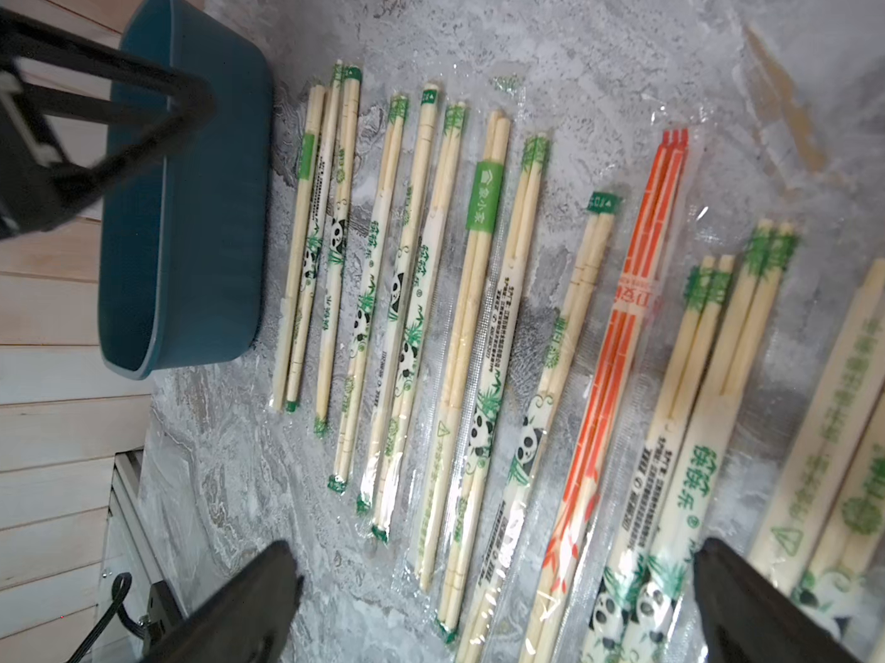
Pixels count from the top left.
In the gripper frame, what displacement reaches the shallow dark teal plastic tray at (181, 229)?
left 197 mm, up 22 mm and forward 189 mm
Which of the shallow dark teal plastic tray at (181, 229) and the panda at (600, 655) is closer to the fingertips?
panda
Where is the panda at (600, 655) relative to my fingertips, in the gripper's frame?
right 33 mm, down 70 mm and forward 19 mm
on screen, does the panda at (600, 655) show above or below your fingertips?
below
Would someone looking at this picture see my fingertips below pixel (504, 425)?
yes
